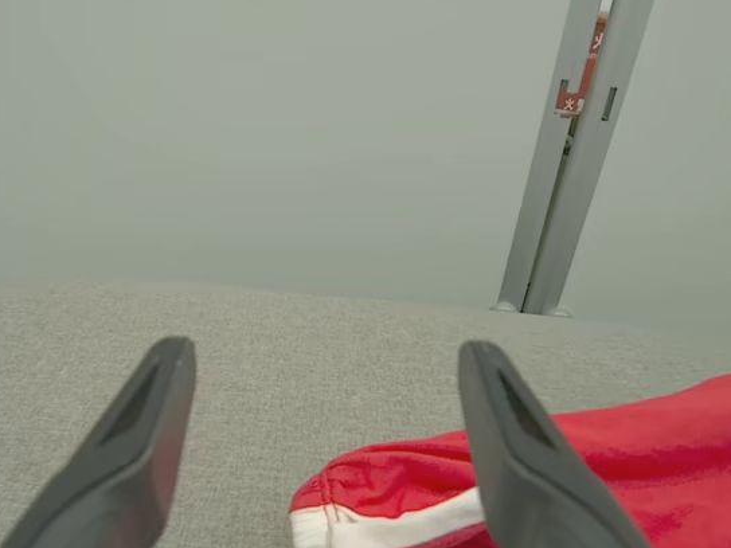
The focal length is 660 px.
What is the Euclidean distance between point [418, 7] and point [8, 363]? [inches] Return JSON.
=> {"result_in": 20.9}
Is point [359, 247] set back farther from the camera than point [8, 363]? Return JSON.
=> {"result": true}
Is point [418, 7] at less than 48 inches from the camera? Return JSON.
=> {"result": true}
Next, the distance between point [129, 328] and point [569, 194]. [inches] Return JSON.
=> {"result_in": 21.5}
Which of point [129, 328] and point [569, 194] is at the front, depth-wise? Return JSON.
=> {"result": "point [129, 328]"}
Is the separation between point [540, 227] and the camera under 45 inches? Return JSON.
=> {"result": true}
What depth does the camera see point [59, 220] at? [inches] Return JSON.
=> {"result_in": 30.4}
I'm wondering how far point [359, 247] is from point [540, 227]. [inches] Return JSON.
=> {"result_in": 8.4}
